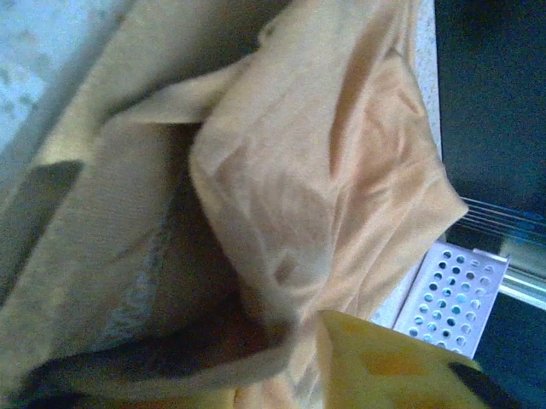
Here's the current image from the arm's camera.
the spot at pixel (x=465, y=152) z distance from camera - 0.276 meters
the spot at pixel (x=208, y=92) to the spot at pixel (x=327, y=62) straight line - 0.043 meters
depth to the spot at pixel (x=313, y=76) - 0.094 meters
